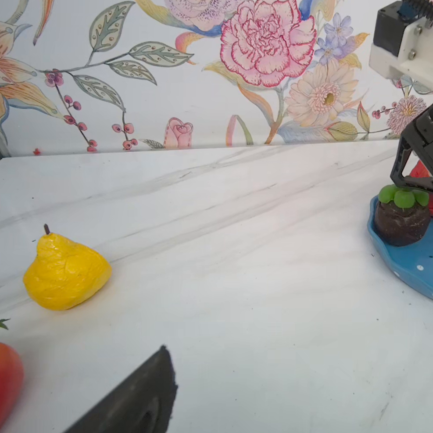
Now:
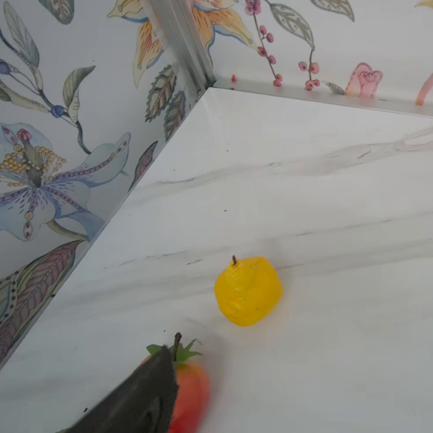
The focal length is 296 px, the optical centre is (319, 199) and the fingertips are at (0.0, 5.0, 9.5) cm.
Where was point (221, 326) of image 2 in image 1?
[37, 327]
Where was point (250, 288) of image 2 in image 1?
[69, 255]
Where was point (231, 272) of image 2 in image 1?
[44, 242]
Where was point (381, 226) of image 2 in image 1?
[206, 211]
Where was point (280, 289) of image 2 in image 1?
[110, 274]
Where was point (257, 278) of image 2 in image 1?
[78, 249]
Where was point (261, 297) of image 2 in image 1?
[85, 263]
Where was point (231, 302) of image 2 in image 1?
[47, 274]
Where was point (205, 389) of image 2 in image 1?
[15, 363]
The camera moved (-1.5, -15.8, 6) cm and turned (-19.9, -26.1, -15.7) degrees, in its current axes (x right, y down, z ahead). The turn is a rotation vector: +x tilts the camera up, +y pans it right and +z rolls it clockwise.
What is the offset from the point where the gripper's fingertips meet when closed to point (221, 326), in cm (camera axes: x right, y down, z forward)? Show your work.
Same point in image 1: (37, 327)
Lens distortion: small
Corrected for the turn = (37, 327) rotated by (19.9, 26.1, 15.7) degrees = (226, 158)
Parallax in y = 158 - 326 = -168 px
Pixels from centre = 158 - 199 = -41 px
Depth = (focal length × move down - pixels from centre × move ahead) / parallax = (296 × (-15.8) - (-41) × 6) / (-168) = (-4676.8 - (-246)) / (-168) = -4430.8 / (-168) = 26.4 cm
Right of the camera ≈ -8.8 cm
Down from the camera ≈ 10.6 cm
From the fingertips = (right, down, depth) - fingertips = (-8.8, 10.6, 26.4) - (0.0, 5.0, 9.5) = (-8.8, 5.6, 16.9) cm
Would closing now pinch that exact spot? no
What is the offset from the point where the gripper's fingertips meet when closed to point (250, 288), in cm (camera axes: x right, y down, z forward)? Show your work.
Same point in image 1: (69, 255)
Lens distortion: small
Corrected for the turn = (69, 255) rotated by (19.9, 26.1, 15.7) degrees = (249, 109)
Parallax in y = 109 - 288 = -179 px
Pixels from centre = 109 - 199 = -90 px
Depth = (focal length × move down - pixels from centre × move ahead) / parallax = (296 × (-15.8) - (-90) × 6) / (-179) = (-4676.8 - (-540)) / (-179) = -4136.8 / (-179) = 23.1 cm
Right of the camera ≈ -5.4 cm
Down from the camera ≈ 6.5 cm
From the fingertips = (right, down, depth) - fingertips = (-5.4, 6.5, 23.1) - (0.0, 5.0, 9.5) = (-5.4, 1.5, 13.6) cm
Would closing now pinch that exact spot? no
